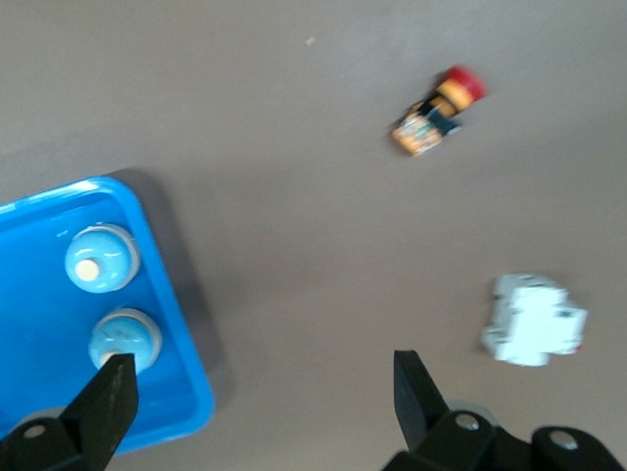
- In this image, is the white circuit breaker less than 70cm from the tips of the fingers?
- yes
